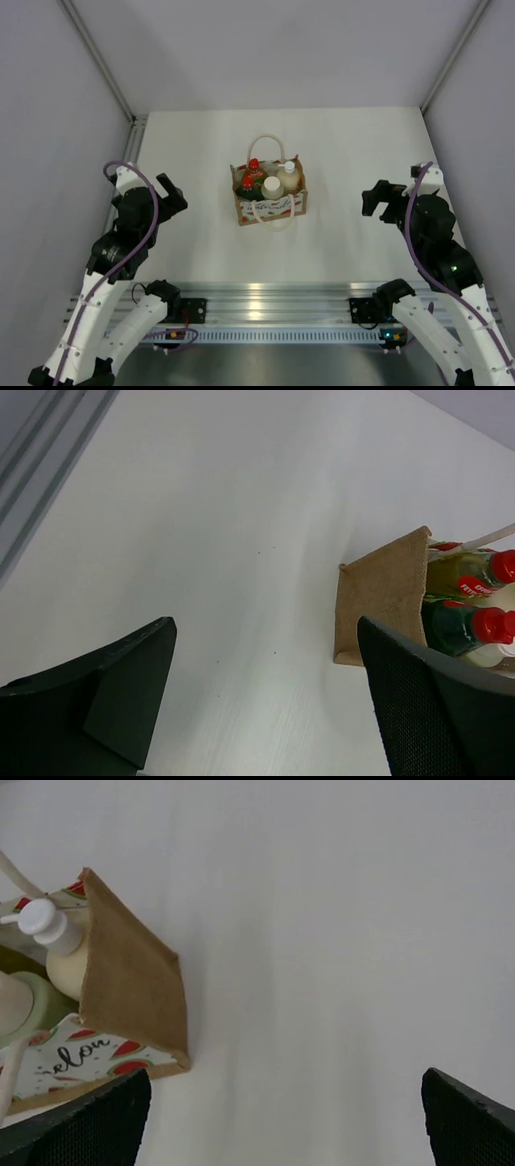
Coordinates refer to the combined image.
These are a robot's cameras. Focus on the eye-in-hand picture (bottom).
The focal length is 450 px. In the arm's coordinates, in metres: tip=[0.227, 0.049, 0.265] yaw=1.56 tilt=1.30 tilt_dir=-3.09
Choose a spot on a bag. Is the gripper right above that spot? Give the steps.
Bag: pixel (131, 980)
Where the gripper would land: (353, 1156)
Error right in the image ≈ -0.171 m
Error up in the image ≈ 0.134 m
Image right, in the arm's axes = (cos(yaw), sin(yaw)) = (cos(1.56), sin(1.56)) = (0.011, 1.000)
Image up, in the arm's axes = (-sin(yaw), cos(yaw)) = (-1.000, 0.011)
Move = error right × image right + error up × image up = -0.171 × (0.011, 1.000) + 0.134 × (-1.000, 0.011) = (-0.136, -0.170) m
New position = tip + move = (0.227, 0.049) + (-0.136, -0.170) = (0.091, -0.121) m
Distance to move = √((-0.136)² + (-0.170)²) = 0.218 m
Lined up (within 0.02 m)? 0.218 ≥ 0.02, so no
